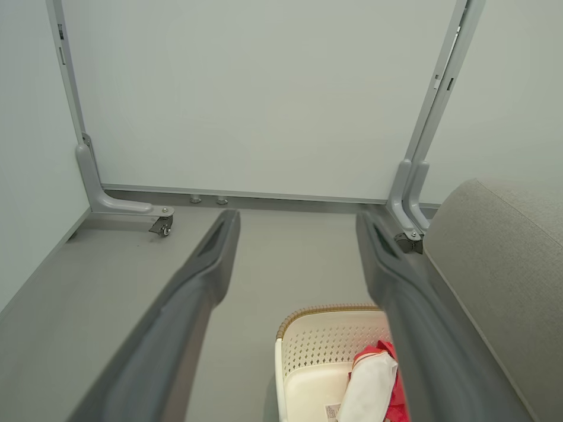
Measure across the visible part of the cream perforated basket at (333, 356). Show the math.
Real span: about 18.3 cm
Edge pixels: (333, 305), (333, 405)
Span in pixels = 405 - 305 = 100 px
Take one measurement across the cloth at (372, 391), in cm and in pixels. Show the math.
Real span: about 6.7 cm
Edge pixels: (348, 384), (390, 397)
Span in pixels = sqrt((390 - 348)^2 + (397 - 384)^2) = 44 px
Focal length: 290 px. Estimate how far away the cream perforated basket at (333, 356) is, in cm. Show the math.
Distance = focal length * real span / span in pixels = 290 * 18.3 / 100 = 53.1 cm
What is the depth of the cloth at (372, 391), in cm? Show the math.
Distance = focal length * real span / span in pixels = 290 * 6.7 / 44 = 44.2 cm
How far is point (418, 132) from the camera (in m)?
0.895
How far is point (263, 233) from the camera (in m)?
0.899
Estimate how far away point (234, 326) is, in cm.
62.1
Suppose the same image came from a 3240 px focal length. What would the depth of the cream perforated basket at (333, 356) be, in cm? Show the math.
Distance = focal length * real span / span in pixels = 3240 * 18.3 / 100 = 592.9 cm
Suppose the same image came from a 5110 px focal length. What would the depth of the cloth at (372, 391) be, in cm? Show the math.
Distance = focal length * real span / span in pixels = 5110 * 6.7 / 44 = 778.1 cm
